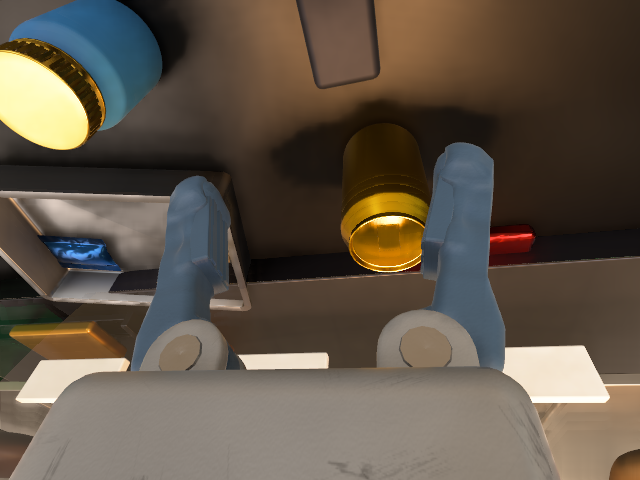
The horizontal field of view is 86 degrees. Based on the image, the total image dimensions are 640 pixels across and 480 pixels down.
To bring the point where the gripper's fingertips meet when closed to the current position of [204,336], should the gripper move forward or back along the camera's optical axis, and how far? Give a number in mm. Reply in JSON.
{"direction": "back", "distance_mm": 46}

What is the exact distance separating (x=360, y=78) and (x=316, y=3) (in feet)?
0.177

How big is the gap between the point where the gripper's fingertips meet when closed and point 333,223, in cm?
26.1

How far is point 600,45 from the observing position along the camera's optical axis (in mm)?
243

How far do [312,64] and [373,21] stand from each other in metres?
0.047

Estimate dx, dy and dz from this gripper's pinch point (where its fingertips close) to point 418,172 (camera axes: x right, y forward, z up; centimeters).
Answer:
(6.9, 12.4, 2.9)

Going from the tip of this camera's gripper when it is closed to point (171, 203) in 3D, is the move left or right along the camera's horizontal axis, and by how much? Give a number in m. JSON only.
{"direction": "left", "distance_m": 0.051}

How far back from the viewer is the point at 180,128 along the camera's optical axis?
311mm

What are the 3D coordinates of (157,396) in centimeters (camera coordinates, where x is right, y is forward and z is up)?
(-2.4, 5.1, -2.3)

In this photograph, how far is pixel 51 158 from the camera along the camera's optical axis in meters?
0.345

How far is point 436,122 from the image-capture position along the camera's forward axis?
0.291 m

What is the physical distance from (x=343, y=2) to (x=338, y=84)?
0.050 m

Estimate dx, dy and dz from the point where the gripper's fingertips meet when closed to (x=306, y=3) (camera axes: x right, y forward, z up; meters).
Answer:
(-0.010, 0.092, 0.127)

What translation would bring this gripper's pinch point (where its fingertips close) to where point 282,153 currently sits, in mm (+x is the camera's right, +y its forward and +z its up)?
(-37, 201, 62)

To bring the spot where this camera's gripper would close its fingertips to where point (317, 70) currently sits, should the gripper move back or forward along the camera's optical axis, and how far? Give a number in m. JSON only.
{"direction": "forward", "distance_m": 0.120}

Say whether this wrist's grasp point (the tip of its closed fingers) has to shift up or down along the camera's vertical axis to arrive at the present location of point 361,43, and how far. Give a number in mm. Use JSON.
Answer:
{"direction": "up", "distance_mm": 110}

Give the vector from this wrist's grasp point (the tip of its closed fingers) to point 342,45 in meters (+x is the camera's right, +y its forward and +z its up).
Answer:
(0.013, 0.107, 0.110)

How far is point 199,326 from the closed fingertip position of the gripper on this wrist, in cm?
6.5

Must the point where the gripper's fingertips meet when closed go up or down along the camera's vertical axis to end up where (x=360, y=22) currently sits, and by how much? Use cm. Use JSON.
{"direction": "up", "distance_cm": 11.9}

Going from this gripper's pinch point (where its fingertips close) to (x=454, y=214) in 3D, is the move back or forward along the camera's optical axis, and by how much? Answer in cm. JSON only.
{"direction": "back", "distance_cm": 3.3}
